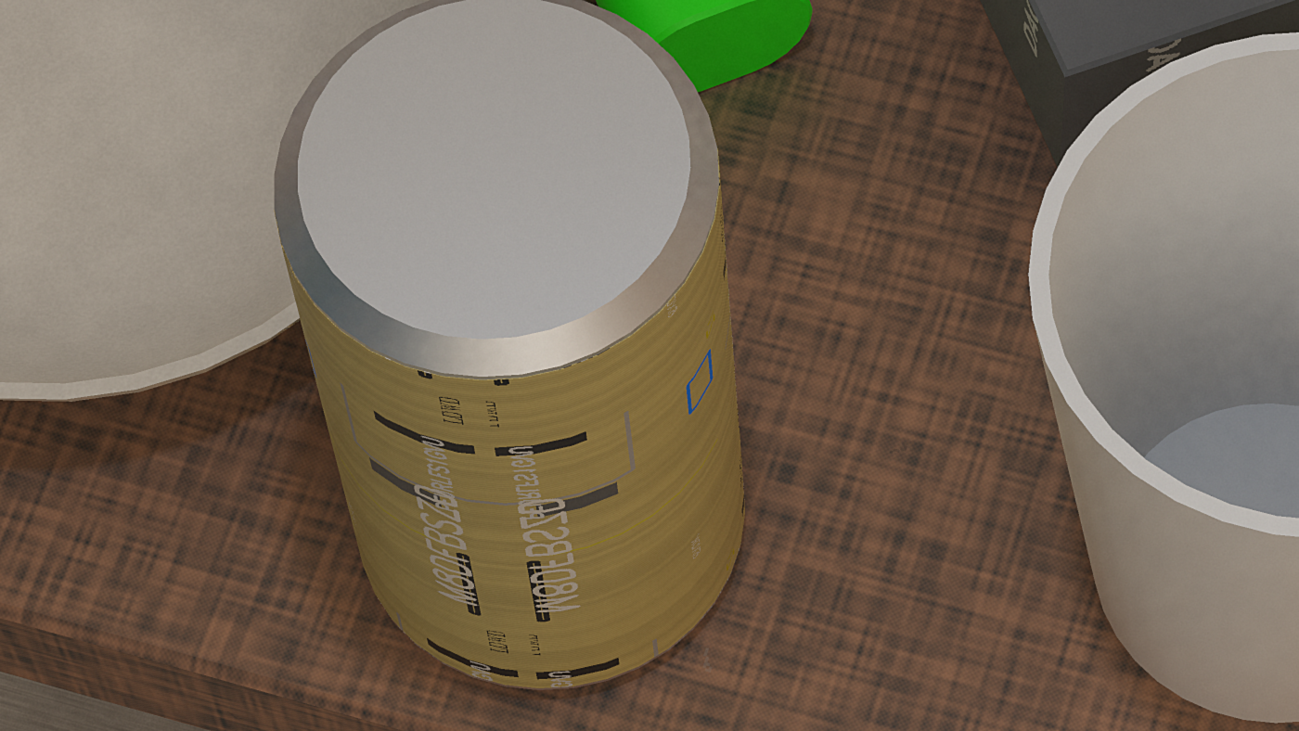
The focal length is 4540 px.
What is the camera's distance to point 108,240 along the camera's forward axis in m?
0.80

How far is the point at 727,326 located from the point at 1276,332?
107 millimetres

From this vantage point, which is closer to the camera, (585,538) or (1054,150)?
(585,538)

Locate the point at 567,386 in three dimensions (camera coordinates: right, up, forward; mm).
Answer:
(-12, -3, 662)

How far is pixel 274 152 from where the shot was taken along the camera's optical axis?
0.81 metres

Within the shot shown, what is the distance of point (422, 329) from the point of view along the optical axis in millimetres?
655

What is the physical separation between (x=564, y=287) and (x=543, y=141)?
0.97 inches

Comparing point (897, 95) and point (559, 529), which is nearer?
point (559, 529)

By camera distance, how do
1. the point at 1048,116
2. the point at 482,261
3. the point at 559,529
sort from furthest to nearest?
the point at 1048,116, the point at 559,529, the point at 482,261

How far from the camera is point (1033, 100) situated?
0.80m

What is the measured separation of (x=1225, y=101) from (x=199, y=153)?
0.20 metres

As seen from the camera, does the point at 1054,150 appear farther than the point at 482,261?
Yes

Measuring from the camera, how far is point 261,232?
0.80m

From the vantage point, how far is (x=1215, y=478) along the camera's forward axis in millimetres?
768

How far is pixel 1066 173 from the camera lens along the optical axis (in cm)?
68.8

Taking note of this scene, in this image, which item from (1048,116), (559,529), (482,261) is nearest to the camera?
(482,261)

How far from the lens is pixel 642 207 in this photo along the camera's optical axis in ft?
2.17

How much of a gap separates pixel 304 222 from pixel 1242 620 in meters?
0.16

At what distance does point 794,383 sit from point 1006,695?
0.07m

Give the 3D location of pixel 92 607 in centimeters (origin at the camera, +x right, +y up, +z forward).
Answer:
(-9.5, -4.1, 77.3)

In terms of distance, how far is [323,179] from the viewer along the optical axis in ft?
2.19

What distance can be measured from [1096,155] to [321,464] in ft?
0.53

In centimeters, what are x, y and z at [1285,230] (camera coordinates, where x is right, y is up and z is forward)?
(10.3, 2.2, 73.4)
